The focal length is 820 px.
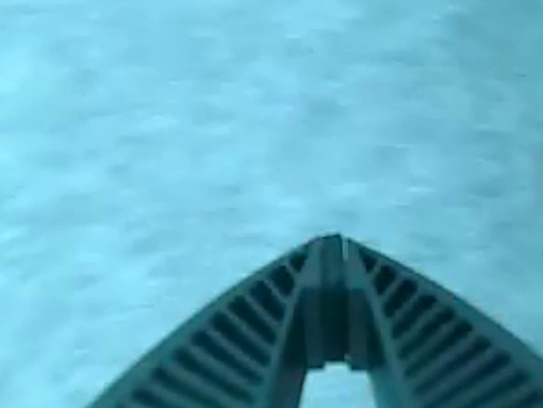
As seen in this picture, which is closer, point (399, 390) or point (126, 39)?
point (399, 390)

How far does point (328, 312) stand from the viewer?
0.400 ft

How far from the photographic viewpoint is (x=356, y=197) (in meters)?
0.280

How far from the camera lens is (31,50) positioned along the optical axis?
310mm

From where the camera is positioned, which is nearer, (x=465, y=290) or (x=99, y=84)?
(x=465, y=290)

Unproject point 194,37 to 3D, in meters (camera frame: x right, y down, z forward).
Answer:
(-0.028, -0.059, 0.296)

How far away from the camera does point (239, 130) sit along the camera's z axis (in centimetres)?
29.1

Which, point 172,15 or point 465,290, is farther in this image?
point 172,15

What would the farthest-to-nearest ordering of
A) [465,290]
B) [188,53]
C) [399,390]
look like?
[188,53] > [465,290] > [399,390]

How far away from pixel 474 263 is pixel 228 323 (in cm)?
17.4

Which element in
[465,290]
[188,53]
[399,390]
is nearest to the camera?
[399,390]

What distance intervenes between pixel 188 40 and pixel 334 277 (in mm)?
190

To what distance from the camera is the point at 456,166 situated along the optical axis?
0.273m

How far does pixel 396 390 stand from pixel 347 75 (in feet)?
0.642

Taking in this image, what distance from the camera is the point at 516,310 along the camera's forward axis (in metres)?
0.266

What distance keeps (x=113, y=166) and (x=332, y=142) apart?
7.8 cm

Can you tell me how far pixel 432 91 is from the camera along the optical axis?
0.275m

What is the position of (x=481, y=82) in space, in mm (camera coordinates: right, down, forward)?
(71, -41, 272)

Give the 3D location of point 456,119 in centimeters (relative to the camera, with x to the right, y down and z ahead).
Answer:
(6.2, -2.8, 27.3)

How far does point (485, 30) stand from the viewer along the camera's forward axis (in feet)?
0.892

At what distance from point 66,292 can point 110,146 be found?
0.052 meters

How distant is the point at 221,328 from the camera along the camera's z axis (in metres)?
0.113

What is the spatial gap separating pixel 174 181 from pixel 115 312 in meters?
0.048
